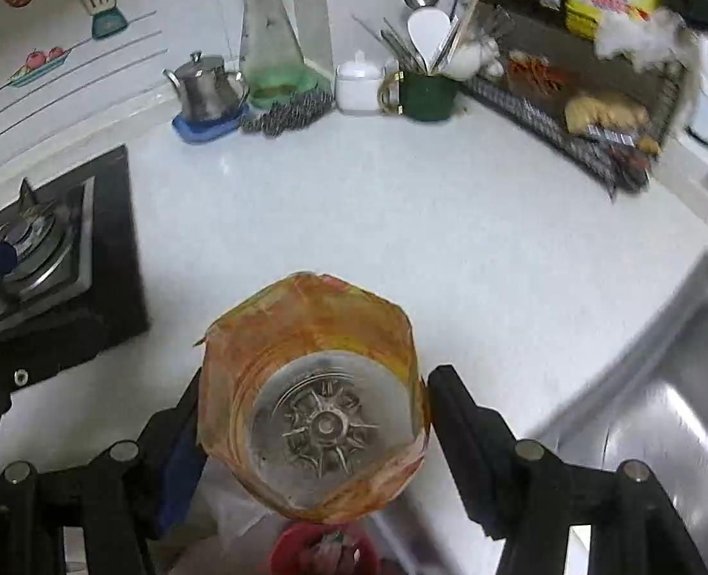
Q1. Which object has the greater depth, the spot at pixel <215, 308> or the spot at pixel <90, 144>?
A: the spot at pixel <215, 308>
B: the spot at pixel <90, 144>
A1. B

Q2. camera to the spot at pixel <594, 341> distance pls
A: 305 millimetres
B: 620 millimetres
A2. A

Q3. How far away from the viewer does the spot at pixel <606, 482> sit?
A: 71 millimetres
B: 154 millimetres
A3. A

